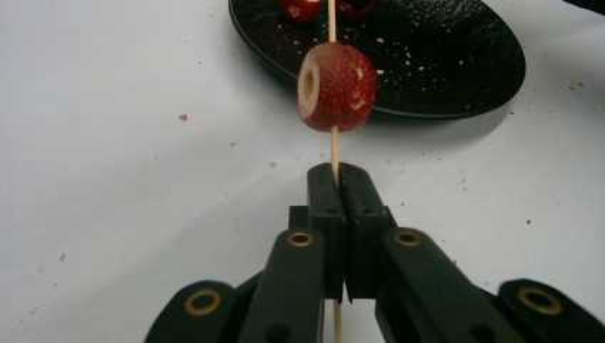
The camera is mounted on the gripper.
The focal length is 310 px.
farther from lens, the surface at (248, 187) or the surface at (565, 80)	the surface at (565, 80)
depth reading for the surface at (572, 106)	8.8 in
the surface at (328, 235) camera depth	3.1 in
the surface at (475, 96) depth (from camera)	7.2 in
